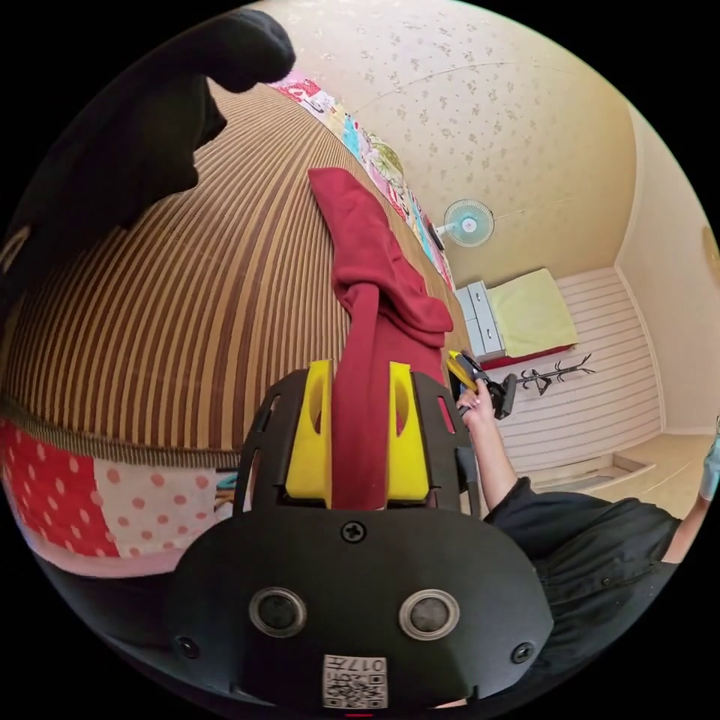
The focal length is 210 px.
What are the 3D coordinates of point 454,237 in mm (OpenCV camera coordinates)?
(834, -1187, 1593)

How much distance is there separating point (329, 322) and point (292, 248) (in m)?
0.119

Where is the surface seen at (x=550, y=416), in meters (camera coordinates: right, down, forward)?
(2.539, 0.647, 2.131)

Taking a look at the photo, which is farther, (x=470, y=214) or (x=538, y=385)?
(x=538, y=385)

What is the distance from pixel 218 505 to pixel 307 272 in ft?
0.946

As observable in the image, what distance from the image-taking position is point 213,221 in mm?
162

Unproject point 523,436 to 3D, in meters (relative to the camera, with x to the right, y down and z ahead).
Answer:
(2.222, 0.940, 2.325)

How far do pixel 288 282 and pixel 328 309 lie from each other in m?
0.071

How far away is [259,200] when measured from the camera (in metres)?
0.218

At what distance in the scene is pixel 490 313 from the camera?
7.980ft

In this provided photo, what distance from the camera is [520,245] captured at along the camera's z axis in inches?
73.90

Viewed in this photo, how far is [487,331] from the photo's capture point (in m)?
2.422

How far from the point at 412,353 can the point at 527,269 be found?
3.108m

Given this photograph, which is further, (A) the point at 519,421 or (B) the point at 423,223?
(A) the point at 519,421

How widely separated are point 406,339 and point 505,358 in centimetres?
271.9

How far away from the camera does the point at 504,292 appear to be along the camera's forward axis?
2.464 metres

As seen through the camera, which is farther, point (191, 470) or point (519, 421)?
point (519, 421)

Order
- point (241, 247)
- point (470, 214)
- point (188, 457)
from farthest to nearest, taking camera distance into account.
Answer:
1. point (470, 214)
2. point (241, 247)
3. point (188, 457)

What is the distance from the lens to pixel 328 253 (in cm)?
32.7

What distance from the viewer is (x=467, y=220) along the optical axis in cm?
141.8

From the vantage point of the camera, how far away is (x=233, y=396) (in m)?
0.162

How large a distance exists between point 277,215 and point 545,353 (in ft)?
10.584

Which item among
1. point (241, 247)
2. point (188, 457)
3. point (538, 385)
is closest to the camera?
point (188, 457)
